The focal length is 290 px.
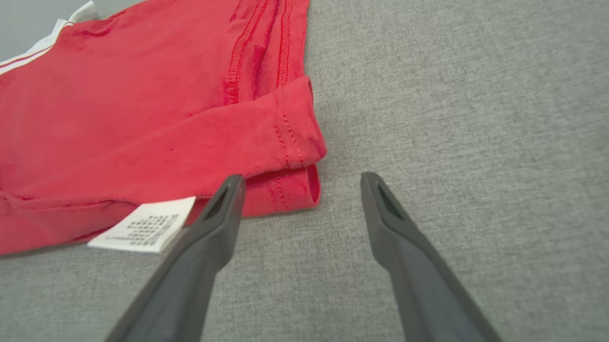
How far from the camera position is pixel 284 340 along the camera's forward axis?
0.119 m

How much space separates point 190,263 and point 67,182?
0.474 ft

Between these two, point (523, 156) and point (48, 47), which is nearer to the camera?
point (523, 156)

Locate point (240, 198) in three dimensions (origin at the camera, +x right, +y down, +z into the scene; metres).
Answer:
(-0.022, 0.009, 0.099)

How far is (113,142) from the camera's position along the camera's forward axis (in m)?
0.184

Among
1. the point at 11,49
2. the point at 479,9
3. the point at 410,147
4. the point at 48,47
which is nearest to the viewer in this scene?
the point at 410,147

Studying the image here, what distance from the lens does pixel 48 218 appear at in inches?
5.93

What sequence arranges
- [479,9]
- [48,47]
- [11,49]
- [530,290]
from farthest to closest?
1. [11,49]
2. [48,47]
3. [479,9]
4. [530,290]

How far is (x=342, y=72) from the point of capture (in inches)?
6.28

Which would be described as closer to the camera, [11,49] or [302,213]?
[302,213]

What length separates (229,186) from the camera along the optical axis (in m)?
0.098

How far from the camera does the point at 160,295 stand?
0.207 feet

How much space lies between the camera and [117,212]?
14.1 cm

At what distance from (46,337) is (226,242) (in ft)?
0.503

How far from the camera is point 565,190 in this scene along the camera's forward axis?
0.361 ft

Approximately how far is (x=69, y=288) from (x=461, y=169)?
21.2 cm

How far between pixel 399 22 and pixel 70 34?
12.96 inches

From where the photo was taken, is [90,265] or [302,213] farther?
[90,265]

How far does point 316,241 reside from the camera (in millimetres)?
129

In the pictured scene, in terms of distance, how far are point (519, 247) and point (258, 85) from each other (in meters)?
0.145

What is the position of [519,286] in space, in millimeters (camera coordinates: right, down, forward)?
(75, 40, 104)

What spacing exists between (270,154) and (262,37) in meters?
0.103

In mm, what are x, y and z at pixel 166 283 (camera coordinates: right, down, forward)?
(-32, 26, 66)
